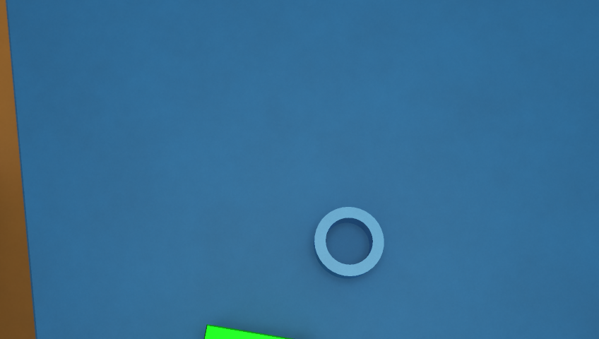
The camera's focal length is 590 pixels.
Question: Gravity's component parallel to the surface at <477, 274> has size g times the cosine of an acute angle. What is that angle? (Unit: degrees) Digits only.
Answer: 90

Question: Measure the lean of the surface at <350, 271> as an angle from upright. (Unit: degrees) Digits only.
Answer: 90

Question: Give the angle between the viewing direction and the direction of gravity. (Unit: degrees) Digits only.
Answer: 16

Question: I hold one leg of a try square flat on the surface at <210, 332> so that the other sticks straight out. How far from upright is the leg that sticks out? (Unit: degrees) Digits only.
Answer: 0

